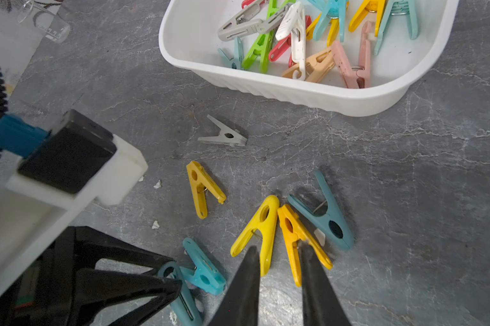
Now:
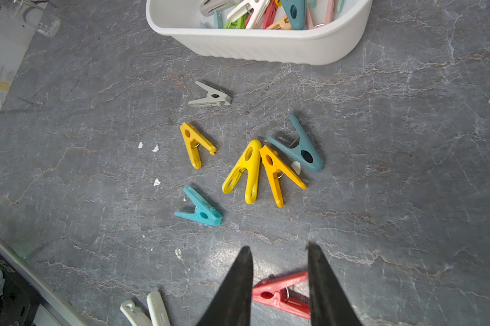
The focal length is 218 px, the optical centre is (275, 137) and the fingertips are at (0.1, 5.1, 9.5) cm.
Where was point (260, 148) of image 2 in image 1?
[279, 208]
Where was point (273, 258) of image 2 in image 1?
out of view
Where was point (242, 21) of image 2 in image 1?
[266, 52]
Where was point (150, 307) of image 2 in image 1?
out of view
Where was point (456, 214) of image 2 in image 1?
out of view
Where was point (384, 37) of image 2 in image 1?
[433, 91]
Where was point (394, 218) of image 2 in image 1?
out of view
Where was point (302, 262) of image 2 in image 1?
out of view
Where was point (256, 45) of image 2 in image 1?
[283, 91]
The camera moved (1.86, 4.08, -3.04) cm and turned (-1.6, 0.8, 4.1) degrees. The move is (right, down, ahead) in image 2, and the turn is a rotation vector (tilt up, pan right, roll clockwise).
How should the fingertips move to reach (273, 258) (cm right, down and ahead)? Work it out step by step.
Match in image 1: out of view, so can't triangulate
Estimated depth ~ 20.0 cm
Right of the camera ~ -0.2 cm
Down from the camera ~ 10.4 cm
From the fingertips = (right, down, depth) - fingertips = (-0.2, 10.4, 20.0) - (0.1, 5.1, 9.5) = (-0.3, 5.3, 10.5) cm
Between the fingers? no
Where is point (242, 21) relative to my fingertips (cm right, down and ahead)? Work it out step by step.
Match in image 1: (266, 52)
Lens distortion: small, but non-square pixels can throw off triangulation
Estimated depth ~ 26.0 cm
Right of the camera ~ -4.0 cm
Down from the camera ~ -12.9 cm
From the fingertips = (right, down, depth) - fingertips = (-4.0, -12.9, 26.0) - (0.1, 5.1, 9.5) = (-4.1, -18.0, 16.5) cm
Between the fingers? no
